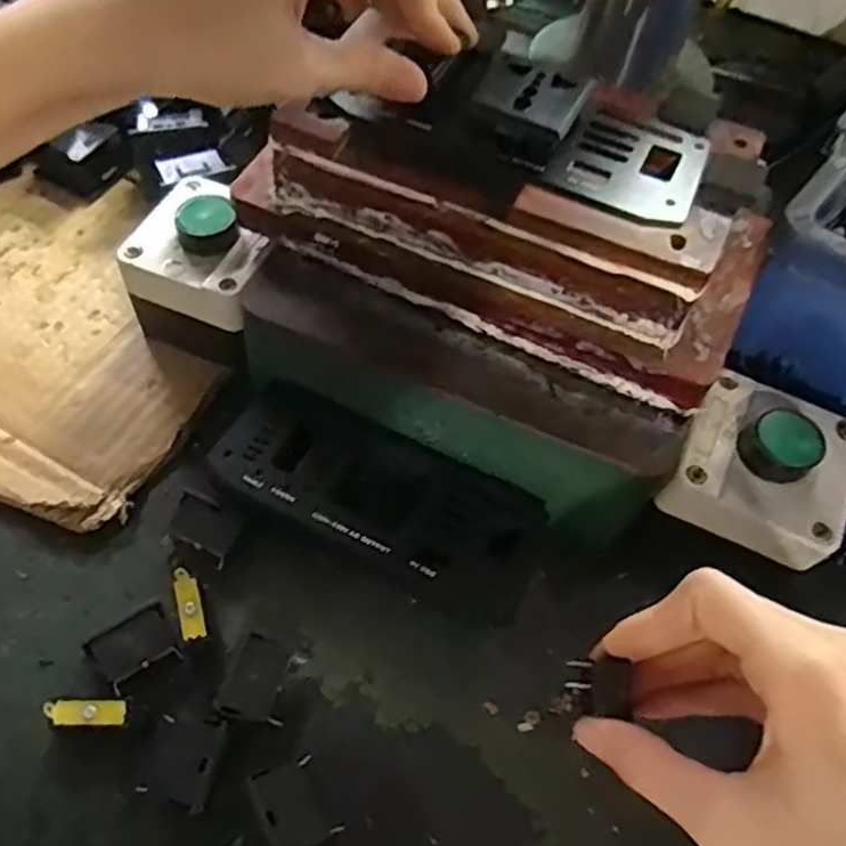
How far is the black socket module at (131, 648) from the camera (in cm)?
30.9
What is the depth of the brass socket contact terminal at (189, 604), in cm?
30.4
